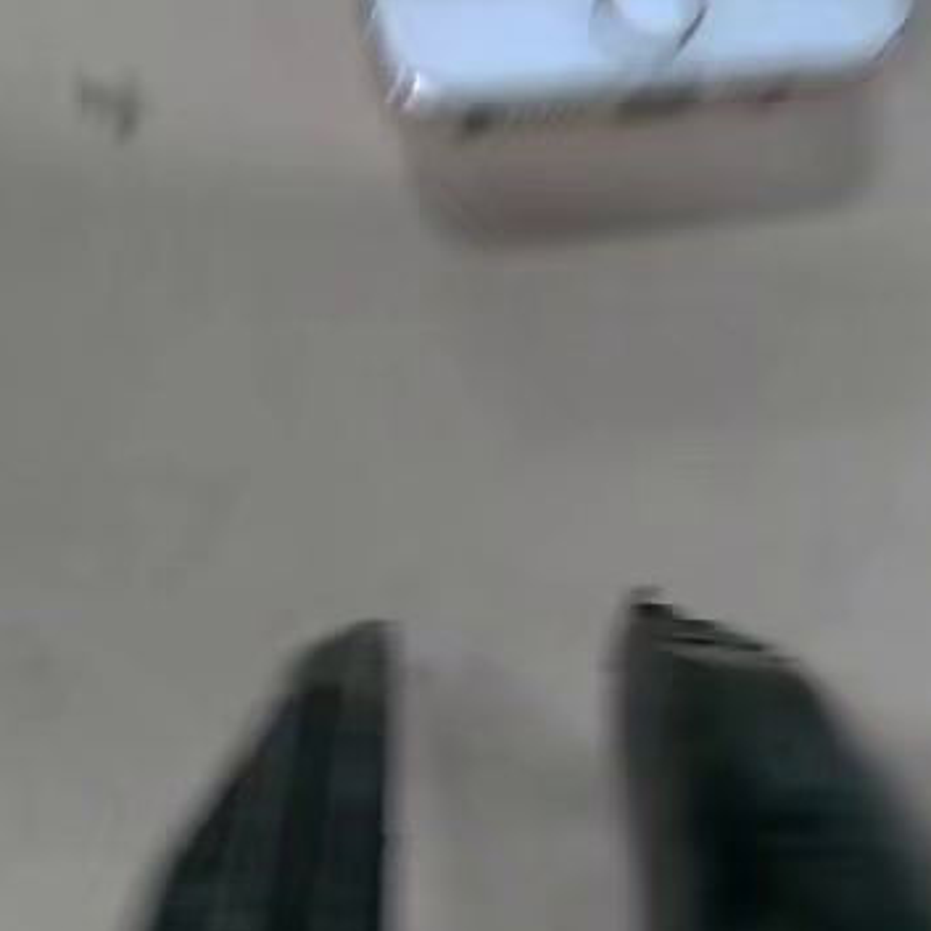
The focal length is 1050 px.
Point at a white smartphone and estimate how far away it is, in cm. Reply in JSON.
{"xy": [491, 27], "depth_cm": 10.9}
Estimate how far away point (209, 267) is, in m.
0.116
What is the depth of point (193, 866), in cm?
6.5
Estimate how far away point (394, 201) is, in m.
0.118
